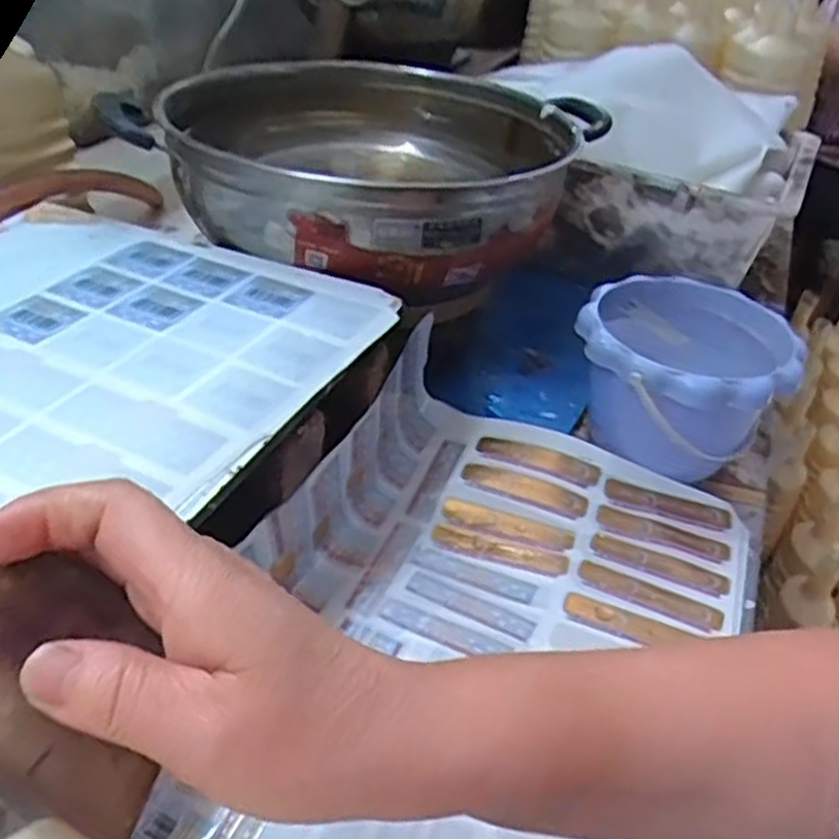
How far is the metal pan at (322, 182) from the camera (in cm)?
68.0
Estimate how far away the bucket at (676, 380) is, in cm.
60.9
